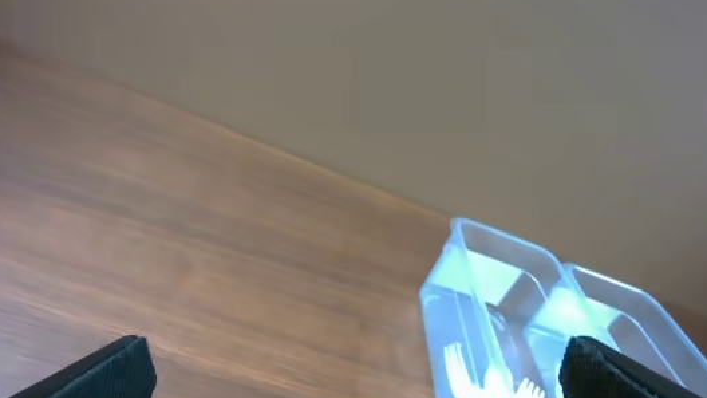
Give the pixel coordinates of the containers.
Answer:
(561, 343)

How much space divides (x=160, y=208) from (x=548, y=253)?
16.19 inches

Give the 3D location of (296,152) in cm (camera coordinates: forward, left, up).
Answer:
(64.9, 8.4, 6.9)

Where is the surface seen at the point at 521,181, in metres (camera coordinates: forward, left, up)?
(0.650, -0.253, 0.026)

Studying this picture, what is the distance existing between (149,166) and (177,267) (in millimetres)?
156

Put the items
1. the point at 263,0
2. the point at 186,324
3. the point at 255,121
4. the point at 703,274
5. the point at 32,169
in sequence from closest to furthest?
the point at 186,324, the point at 32,169, the point at 263,0, the point at 255,121, the point at 703,274

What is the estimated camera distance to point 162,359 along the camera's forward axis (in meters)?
0.308

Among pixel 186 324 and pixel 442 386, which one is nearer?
pixel 186 324

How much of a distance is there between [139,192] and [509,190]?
0.503 metres

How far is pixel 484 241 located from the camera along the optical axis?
467mm

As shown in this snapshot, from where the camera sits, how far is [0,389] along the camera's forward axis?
0.255 m

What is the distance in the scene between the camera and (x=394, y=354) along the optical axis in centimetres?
40.0

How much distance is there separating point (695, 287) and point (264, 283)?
748 millimetres

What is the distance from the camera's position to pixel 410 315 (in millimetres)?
455

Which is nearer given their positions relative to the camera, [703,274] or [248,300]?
[248,300]

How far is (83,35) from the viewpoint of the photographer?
22.91 inches

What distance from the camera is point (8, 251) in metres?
0.331

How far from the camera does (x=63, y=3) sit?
1.845 feet
